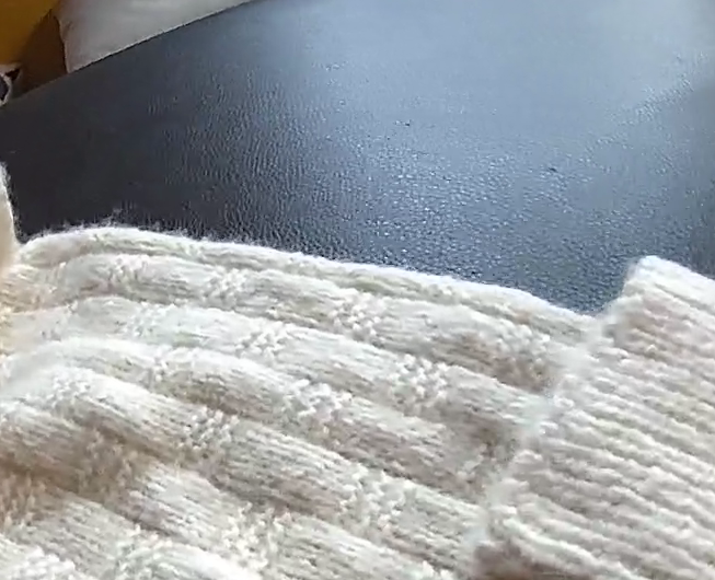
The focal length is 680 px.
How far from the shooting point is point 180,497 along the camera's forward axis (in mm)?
137

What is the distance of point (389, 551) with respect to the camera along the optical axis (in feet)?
0.40

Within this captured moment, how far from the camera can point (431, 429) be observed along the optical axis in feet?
0.45

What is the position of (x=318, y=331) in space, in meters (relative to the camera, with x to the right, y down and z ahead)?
(-0.009, 0.010, 0.161)

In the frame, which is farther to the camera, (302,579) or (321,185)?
(321,185)

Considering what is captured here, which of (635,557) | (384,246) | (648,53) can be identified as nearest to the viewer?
(635,557)

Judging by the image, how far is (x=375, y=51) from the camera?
275 mm

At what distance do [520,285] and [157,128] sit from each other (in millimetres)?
178

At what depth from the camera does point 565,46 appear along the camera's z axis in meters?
0.25

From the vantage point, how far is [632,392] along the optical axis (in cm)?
12.1

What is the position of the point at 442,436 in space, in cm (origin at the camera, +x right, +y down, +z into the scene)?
(1.8, 3.0, 13.6)

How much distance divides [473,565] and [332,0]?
296 millimetres

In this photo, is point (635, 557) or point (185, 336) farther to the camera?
point (185, 336)

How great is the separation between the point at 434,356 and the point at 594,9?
208mm

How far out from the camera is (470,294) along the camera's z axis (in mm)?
157

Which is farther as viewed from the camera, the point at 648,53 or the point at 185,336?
the point at 648,53

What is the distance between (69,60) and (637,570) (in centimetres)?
74.0

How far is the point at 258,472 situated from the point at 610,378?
0.07 m

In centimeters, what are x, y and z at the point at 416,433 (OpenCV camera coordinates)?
(1.2, 3.0, 13.7)

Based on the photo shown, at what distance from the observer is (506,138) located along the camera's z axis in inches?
8.43

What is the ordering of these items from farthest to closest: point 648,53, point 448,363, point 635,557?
point 648,53 → point 448,363 → point 635,557

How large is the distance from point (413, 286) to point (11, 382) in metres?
0.11

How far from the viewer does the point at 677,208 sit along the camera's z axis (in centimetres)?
17.9
